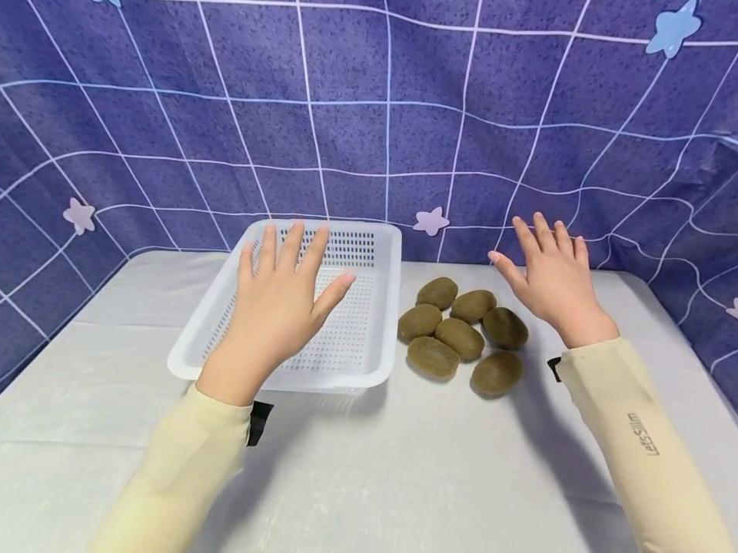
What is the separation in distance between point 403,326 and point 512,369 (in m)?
0.17

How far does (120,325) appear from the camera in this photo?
615 mm

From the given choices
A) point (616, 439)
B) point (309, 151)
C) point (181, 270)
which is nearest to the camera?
point (616, 439)

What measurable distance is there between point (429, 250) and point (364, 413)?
35.3 cm

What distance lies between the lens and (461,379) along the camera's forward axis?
52.0 centimetres

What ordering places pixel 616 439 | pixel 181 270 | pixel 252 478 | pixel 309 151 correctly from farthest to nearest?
pixel 181 270 > pixel 309 151 > pixel 252 478 > pixel 616 439

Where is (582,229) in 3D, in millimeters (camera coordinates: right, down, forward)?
(357, -87, 592)

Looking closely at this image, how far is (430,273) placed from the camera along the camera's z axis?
0.68m

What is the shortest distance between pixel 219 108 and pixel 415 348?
0.45 m

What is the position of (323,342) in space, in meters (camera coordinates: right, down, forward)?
(-0.070, 0.113, 0.573)

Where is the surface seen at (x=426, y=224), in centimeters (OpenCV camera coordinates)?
(9.9, -10.0, 62.8)

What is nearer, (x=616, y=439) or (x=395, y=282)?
(x=616, y=439)

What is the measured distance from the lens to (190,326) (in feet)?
1.52

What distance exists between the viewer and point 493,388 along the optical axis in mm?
474

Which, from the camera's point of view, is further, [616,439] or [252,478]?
[252,478]

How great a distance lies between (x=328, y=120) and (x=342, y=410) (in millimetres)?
430

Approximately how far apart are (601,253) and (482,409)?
0.41 m

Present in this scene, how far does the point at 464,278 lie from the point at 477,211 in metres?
0.14

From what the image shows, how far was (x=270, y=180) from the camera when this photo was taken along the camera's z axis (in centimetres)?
59.7

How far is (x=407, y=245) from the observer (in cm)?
68.9

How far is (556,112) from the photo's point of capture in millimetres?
445

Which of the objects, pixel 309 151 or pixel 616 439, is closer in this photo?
pixel 616 439

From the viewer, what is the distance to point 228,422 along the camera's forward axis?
0.27 meters
